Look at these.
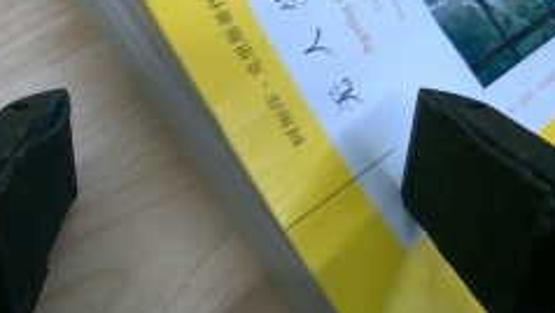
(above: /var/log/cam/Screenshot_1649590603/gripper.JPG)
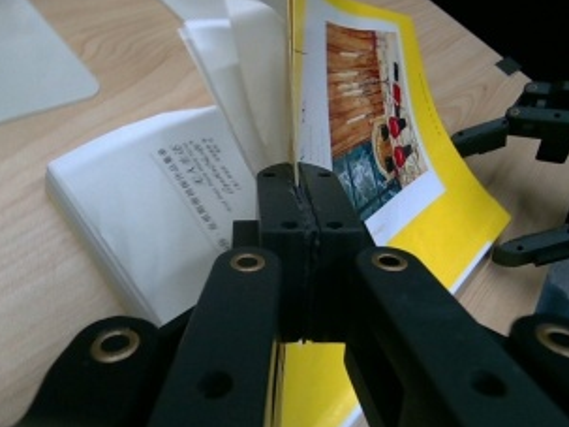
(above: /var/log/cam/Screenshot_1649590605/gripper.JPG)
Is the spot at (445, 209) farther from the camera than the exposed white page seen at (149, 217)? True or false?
True.
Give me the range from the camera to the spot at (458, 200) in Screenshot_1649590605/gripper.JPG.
24.9 centimetres from the camera.
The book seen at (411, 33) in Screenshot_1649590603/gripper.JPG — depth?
About 12.1 centimetres.
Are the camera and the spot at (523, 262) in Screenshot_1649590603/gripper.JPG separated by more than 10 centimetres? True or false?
False.
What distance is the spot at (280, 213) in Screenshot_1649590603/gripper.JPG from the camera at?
It's about 9.3 centimetres away.
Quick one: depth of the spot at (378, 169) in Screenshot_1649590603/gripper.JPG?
Close to 10.1 centimetres.
